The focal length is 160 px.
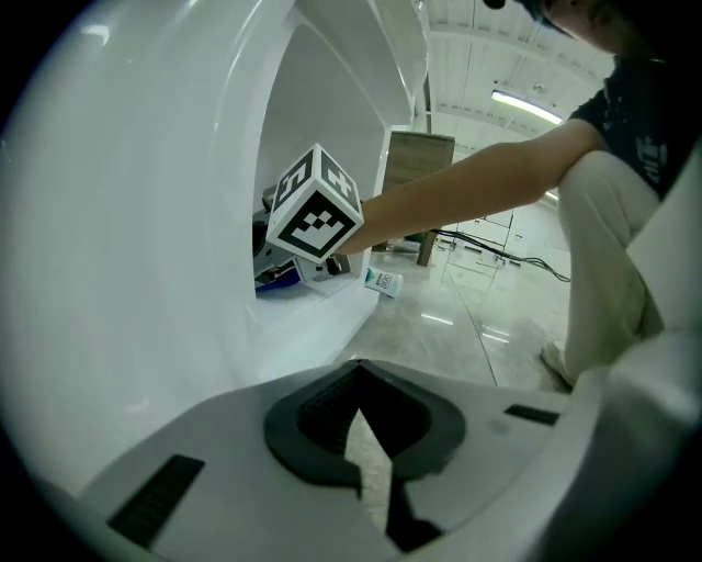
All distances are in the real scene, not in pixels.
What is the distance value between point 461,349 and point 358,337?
0.663 ft

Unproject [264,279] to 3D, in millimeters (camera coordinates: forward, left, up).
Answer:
(188, 108, 0)

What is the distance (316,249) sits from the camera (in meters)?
0.15

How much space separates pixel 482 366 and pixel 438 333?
108 millimetres

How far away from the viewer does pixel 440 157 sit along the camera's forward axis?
2.356 feet

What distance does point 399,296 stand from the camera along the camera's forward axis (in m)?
0.46

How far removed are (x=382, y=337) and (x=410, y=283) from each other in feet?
1.15

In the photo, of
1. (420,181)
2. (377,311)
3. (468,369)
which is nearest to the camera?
(420,181)

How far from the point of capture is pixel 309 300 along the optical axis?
227 millimetres

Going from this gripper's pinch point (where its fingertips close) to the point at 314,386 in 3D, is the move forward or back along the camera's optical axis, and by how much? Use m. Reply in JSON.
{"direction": "back", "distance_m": 0.039}

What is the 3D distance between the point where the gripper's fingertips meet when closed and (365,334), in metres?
0.19

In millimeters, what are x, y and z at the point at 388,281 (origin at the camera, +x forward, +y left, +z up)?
(435, -95, -7)

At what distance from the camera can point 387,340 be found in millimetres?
281

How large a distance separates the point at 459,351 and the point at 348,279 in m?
0.25

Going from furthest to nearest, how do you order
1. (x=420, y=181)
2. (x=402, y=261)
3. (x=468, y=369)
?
(x=402, y=261) → (x=468, y=369) → (x=420, y=181)

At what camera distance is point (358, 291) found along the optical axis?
33.9 cm

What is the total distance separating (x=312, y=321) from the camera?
21.6cm

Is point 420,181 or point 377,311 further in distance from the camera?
point 377,311

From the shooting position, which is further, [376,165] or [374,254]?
[374,254]

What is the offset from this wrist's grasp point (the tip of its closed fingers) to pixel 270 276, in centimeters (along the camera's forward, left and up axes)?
(8.0, 10.9, 5.7)

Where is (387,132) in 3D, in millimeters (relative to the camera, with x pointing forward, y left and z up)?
(240, -63, 268)

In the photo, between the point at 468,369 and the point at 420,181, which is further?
the point at 468,369

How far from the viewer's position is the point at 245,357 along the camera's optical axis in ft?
0.33

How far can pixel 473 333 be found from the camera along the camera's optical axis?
324 mm

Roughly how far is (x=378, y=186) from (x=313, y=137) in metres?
0.15

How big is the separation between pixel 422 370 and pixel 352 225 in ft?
0.75

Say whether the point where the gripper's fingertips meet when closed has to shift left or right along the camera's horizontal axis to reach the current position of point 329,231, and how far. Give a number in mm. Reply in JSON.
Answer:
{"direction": "left", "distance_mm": 29}
